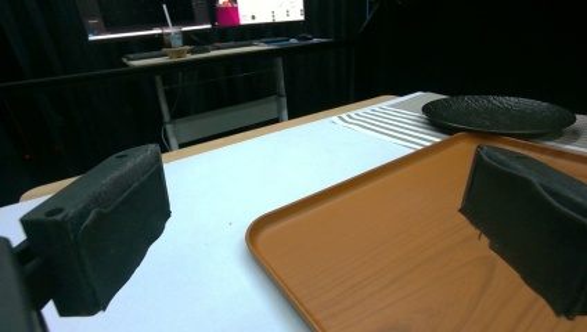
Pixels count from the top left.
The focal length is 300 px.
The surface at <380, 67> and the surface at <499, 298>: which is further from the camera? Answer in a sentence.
Between the surface at <380, 67> and the surface at <499, 298>, the one lying at greater depth is the surface at <380, 67>.

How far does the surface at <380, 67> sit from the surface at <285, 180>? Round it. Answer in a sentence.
distance from the surface at <285, 180> to the surface at <380, 67> is roughly 118 cm

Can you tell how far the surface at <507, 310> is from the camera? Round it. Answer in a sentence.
The camera sees the surface at <507, 310> at a depth of 19 cm.

